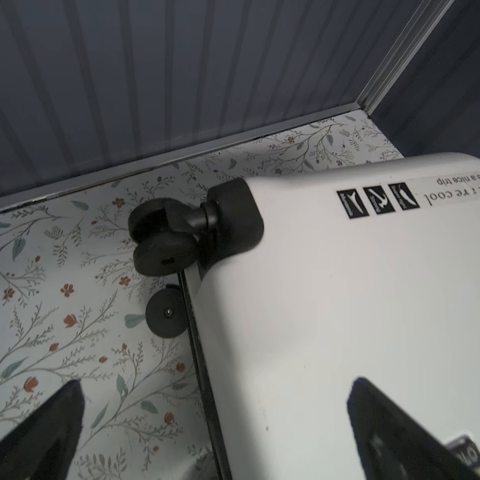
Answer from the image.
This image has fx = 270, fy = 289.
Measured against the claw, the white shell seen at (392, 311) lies right.
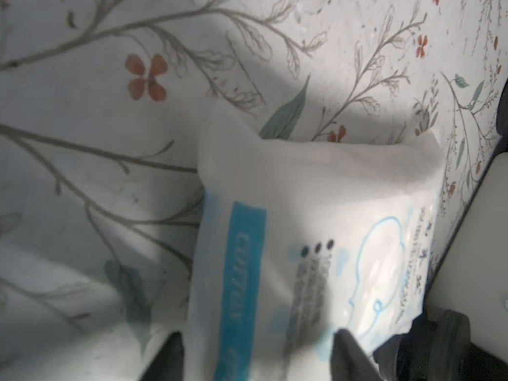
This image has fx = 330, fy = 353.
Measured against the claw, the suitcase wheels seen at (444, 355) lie right.
